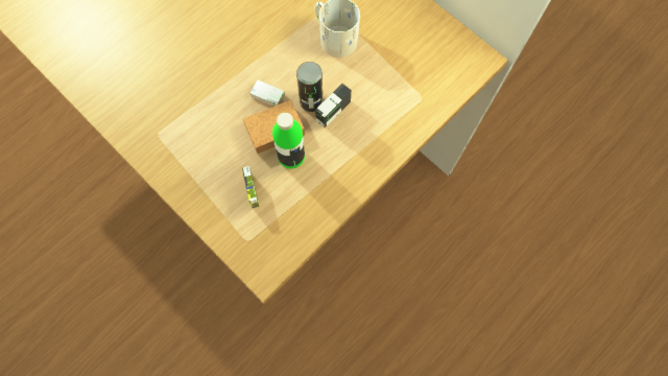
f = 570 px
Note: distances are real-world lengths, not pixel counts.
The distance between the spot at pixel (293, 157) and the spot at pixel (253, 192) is 111 mm.
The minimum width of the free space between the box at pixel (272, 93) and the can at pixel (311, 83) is 36 mm.
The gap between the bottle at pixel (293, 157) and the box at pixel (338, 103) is 68 mm.
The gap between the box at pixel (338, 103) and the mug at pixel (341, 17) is 95 mm.
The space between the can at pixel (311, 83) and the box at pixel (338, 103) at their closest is 13 mm.
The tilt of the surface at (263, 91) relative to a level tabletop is 1°.
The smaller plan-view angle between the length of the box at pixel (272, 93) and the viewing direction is 66°.
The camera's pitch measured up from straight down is 19°.
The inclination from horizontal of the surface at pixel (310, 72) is 0°.
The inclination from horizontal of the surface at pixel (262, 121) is 0°.
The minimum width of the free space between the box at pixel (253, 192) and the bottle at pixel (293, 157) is 64 mm.
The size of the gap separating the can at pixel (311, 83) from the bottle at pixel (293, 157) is 82 mm.
